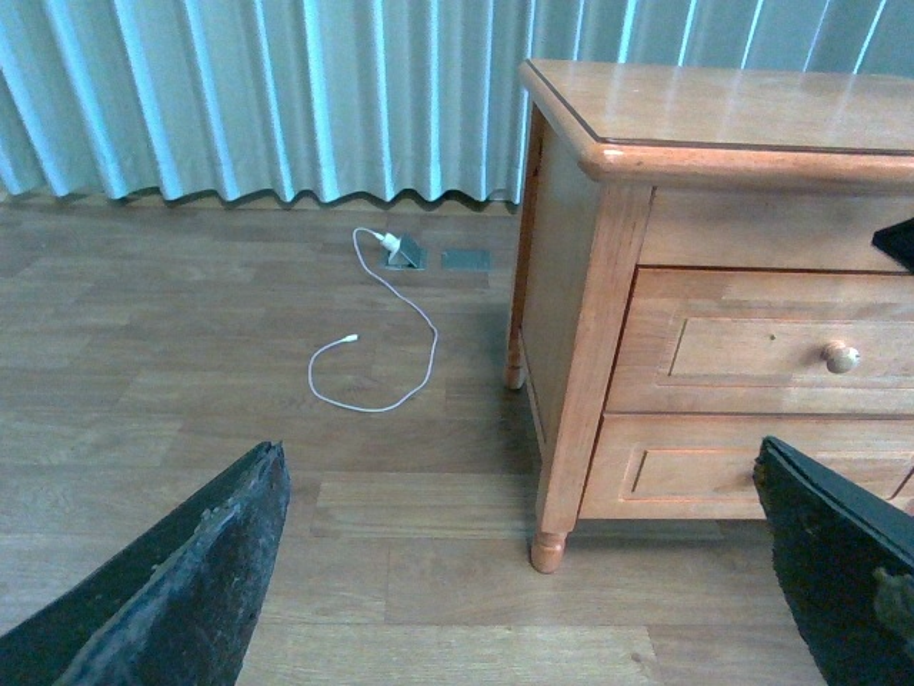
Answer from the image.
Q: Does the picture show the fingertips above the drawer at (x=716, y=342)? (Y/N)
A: N
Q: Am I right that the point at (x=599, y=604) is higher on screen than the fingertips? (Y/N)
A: N
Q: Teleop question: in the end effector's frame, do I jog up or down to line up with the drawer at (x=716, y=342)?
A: down
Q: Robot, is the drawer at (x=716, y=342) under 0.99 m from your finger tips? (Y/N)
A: Y
